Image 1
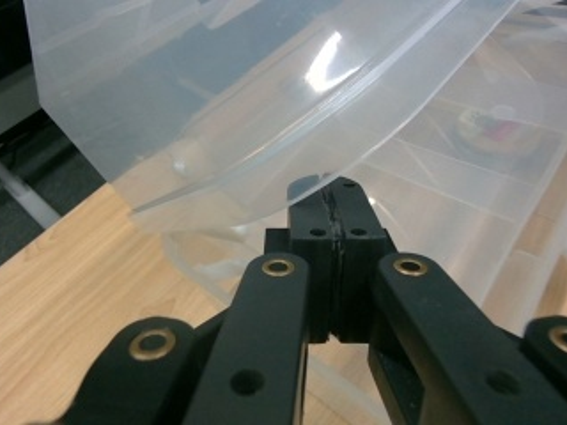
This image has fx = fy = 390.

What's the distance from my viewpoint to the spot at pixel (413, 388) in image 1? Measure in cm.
7.1 centimeters.
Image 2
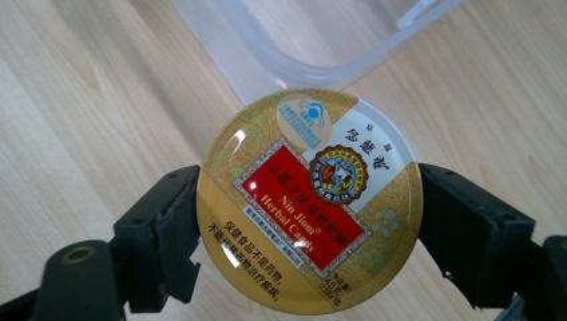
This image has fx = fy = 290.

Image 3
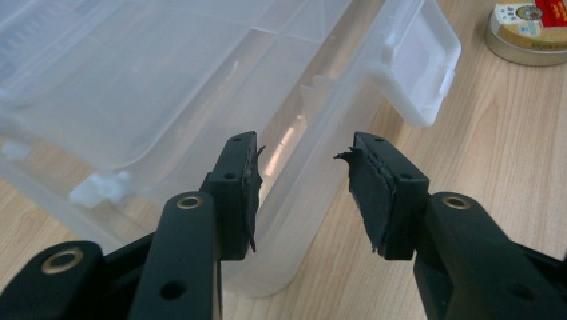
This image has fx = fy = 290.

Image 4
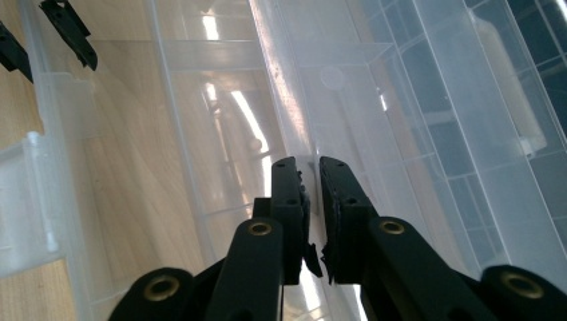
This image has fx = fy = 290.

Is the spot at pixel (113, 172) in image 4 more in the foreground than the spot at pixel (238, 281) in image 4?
No.
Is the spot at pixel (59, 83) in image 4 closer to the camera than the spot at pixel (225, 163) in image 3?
No.
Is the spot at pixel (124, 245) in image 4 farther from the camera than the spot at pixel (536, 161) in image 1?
No.
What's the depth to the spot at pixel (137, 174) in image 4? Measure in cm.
25.2 centimeters.
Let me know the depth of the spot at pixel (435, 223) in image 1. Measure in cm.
31.4 centimeters.
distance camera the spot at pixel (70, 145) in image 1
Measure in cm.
172.1 centimeters.
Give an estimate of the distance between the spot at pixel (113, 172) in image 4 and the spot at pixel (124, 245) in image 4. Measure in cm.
6.2 centimeters.
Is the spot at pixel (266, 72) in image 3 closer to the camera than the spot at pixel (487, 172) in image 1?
Yes.
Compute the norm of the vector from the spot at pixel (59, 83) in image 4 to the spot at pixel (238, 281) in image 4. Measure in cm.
17.0 centimeters.
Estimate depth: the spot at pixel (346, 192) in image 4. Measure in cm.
8.5 centimeters.
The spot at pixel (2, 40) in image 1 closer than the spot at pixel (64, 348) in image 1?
No.
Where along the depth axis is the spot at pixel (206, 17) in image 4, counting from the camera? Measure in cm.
31.9 centimeters.
